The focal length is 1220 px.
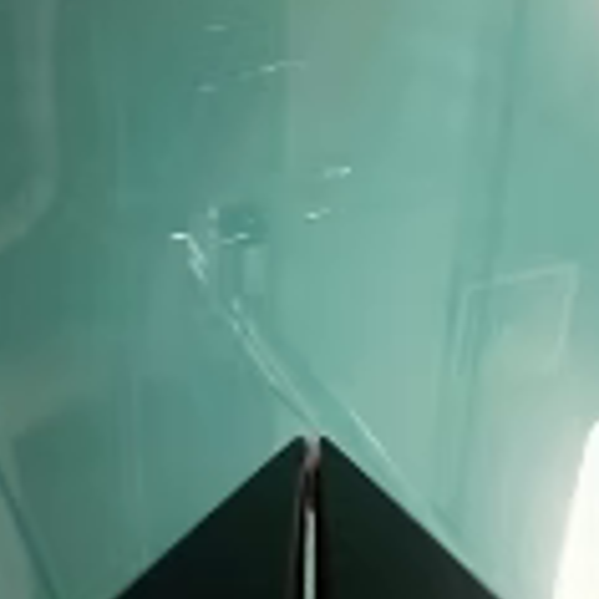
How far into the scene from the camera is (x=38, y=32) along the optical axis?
22.6 centimetres

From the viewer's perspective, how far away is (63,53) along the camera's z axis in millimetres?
230

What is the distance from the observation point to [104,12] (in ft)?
0.751

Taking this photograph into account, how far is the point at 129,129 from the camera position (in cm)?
24.3
